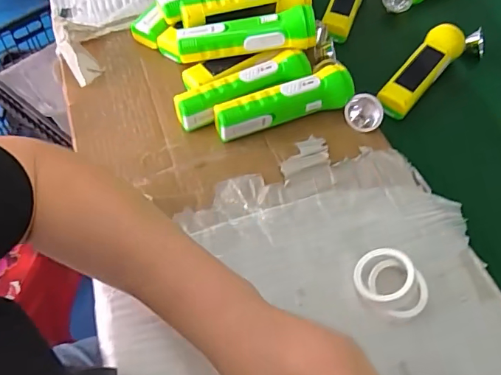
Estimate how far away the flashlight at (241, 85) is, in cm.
52.2
